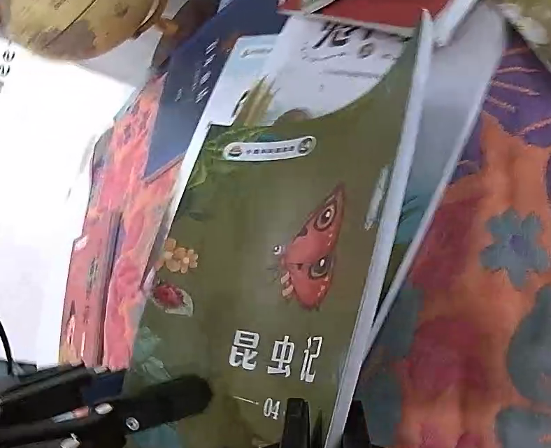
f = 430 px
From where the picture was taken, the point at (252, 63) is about 30.8 centimeters away.
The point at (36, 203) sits 166.0 centimeters from the camera.
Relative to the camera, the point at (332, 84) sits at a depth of 22.9 centimeters.
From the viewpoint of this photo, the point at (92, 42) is 42.6 centimeters away.
